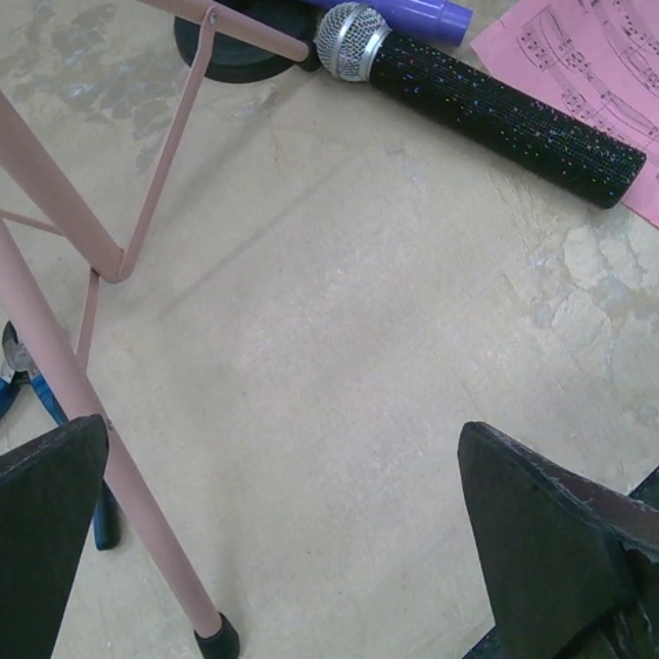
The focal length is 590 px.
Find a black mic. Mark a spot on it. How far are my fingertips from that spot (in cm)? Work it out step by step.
Where the fingertips would meet: pixel (281, 430), depth ~ 14.8 cm
Black mic: pixel (567, 151), depth ~ 36.9 cm
Forward = object depth - fingertip depth = 36.9 - 14.8 = 22.1 cm
Right of the fingertips ~ 16.8 cm
Down from the fingertips ~ -13.7 cm
Total distance = sqrt(forward**2 + right**2 + down**2) = sqrt(22.1**2 + 16.8**2 + (-13.7)**2) = 31.0 cm
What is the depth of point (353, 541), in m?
0.327
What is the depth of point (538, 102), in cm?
38.1
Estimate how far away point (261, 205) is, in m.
0.406
